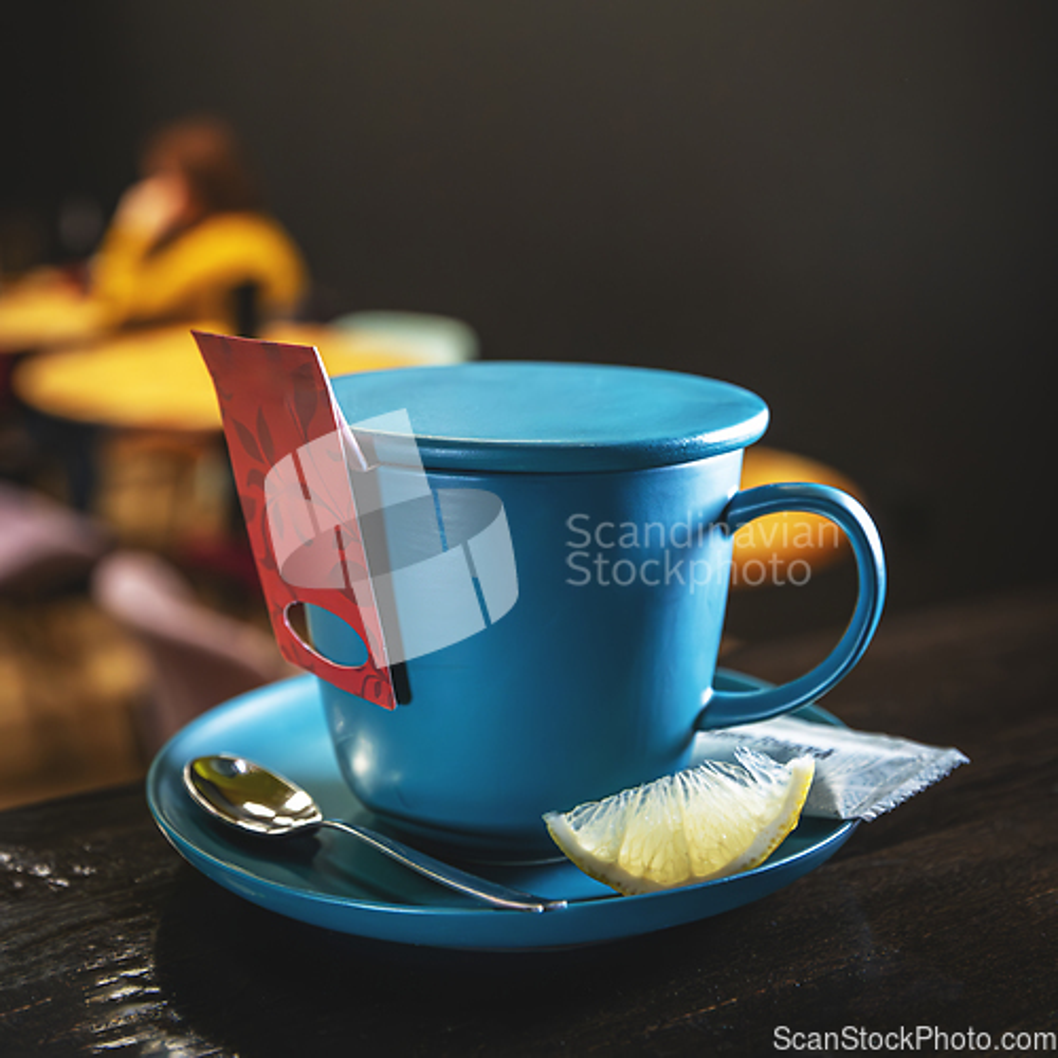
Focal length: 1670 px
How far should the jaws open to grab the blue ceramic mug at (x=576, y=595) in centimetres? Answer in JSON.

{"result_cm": 11.2}

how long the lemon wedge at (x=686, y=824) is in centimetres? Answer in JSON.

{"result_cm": 5.1}

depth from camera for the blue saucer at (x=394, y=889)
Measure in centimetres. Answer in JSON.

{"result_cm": 35.9}

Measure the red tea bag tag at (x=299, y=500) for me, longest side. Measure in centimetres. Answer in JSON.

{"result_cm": 7.8}

